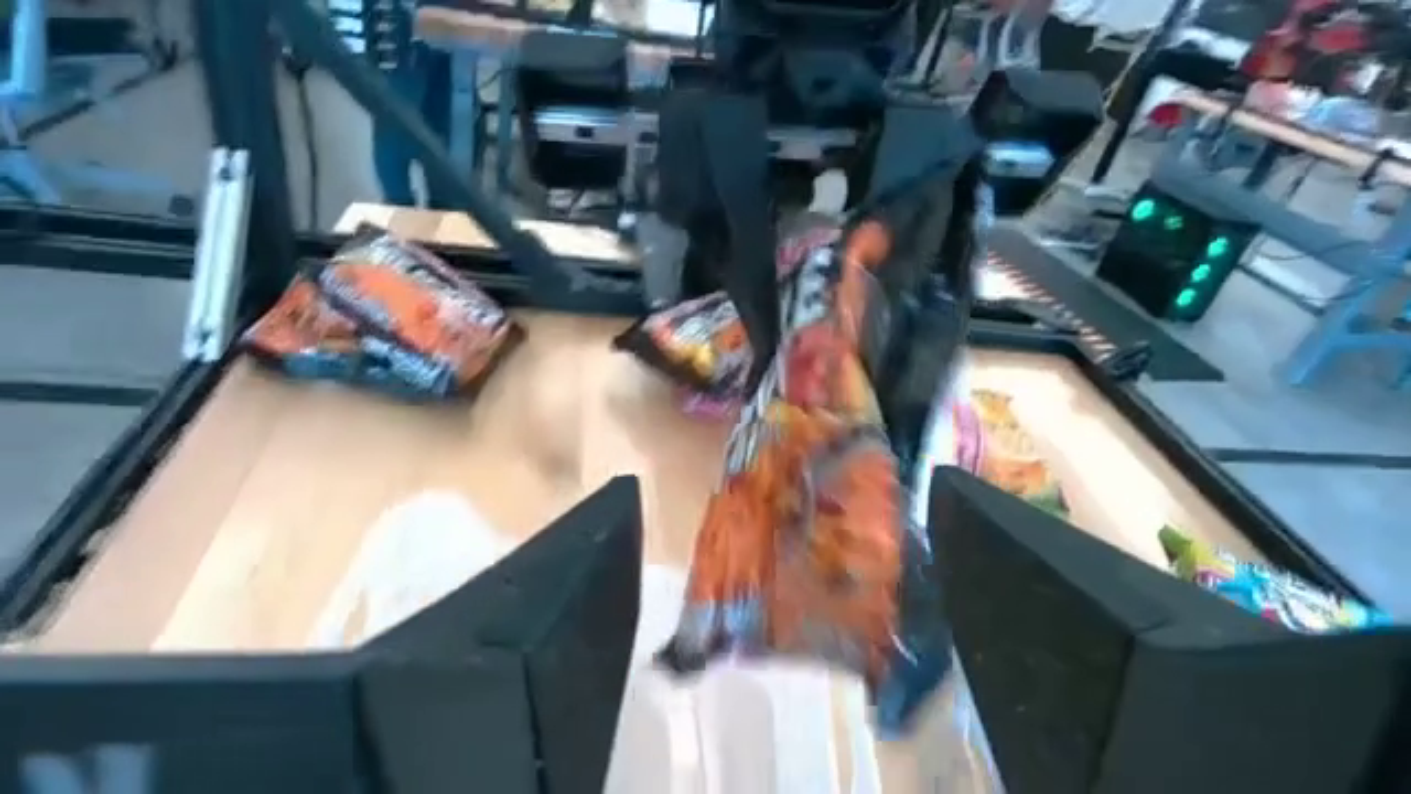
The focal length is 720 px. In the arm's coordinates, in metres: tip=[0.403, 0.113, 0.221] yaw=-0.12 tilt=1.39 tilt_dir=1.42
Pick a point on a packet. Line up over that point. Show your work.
Packet: pixel (812, 477)
Going straight down, the gripper lands at: (738, 650)
Error right in the image: about 0.012 m
Error up in the image: about 0.027 m
Image right, in the arm's axes = (cos(yaw), sin(yaw)) = (cos(-0.12), sin(-0.12)) = (0.993, -0.120)
Image up, in the arm's axes = (-sin(yaw), cos(yaw)) = (0.120, 0.993)
Move = error right * image right + error up * image up = 0.012 * (0.993, -0.120) + 0.027 * (0.120, 0.993) = (0.015, 0.025) m
Goal = tip + move = (0.403, 0.113) + (0.015, 0.025) = (0.418, 0.138) m
Length of the move = sqrt(0.015^2 + 0.025^2) = 0.029 m
Already lined up (within 0.02 m)? 0.029 >= 0.02, so no
